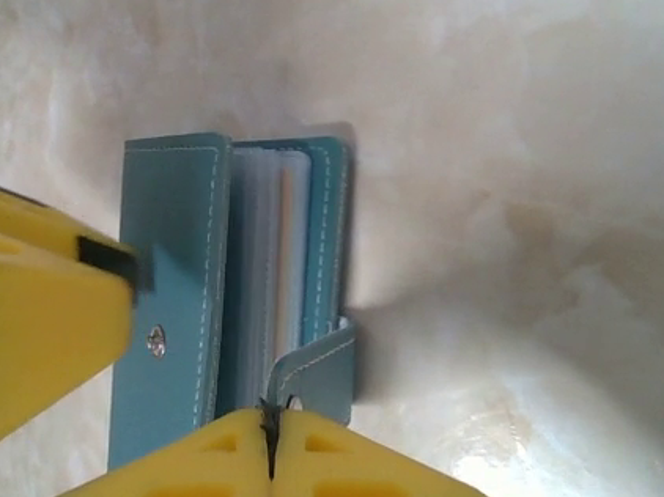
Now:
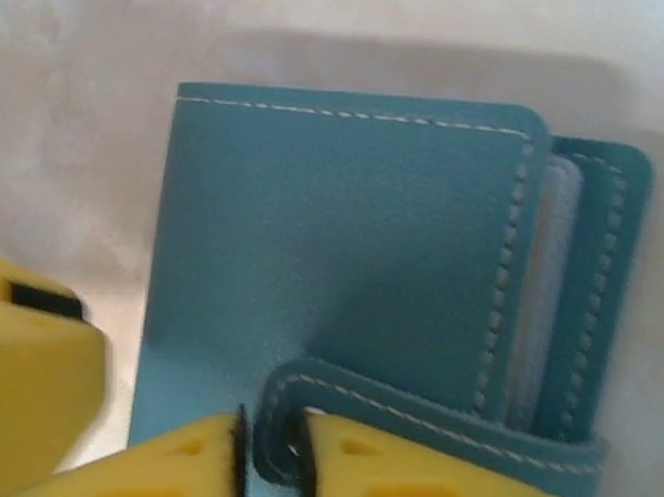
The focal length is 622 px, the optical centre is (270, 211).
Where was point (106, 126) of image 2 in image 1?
hidden
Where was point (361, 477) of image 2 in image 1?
on the gripper
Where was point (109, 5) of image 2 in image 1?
[148, 74]
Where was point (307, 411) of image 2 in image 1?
on the gripper
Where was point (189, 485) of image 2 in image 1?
on the gripper
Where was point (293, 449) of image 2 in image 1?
moved
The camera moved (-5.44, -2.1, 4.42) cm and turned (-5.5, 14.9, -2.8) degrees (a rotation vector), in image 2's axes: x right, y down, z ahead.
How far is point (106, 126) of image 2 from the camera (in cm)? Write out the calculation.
In image 1: hidden, so can't triangulate
Depth: about 14.9 cm
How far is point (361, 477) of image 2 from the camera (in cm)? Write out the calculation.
In image 1: it moves with the camera, so can't triangulate
Depth: about 7.0 cm
